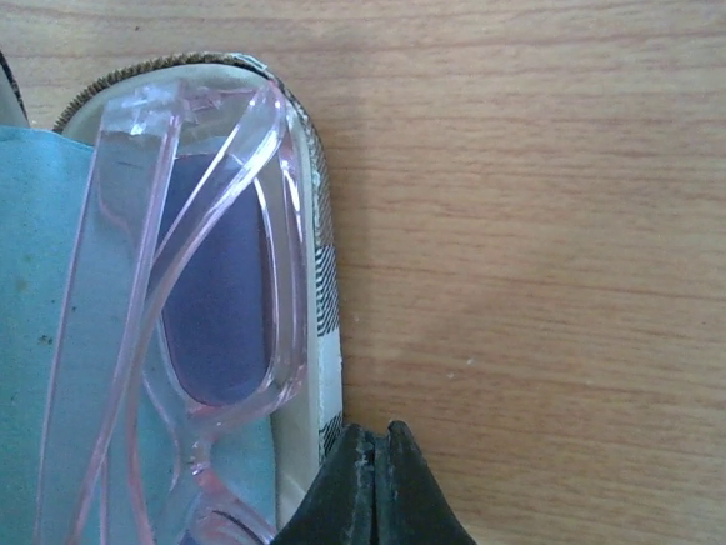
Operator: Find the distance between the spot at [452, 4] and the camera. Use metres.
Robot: 0.092
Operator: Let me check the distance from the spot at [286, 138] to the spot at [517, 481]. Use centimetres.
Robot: 7.6
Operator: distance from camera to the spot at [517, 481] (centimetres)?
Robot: 8.9
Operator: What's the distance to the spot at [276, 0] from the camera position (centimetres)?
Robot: 10.5
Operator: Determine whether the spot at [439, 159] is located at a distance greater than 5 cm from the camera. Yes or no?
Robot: Yes
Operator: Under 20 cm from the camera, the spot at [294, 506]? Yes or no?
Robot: Yes
